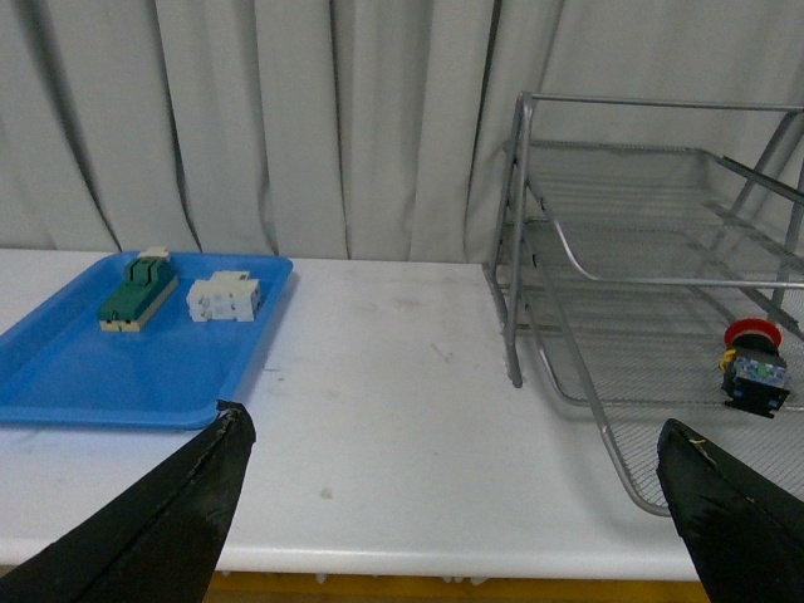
the rack @ (514, 251) from gripper fingertips ... 17.4 inches.
the button @ (754, 371) approach depth from the jaw tips ... 7.8 inches.
the button @ (754, 371) left or right of hand ... Right.
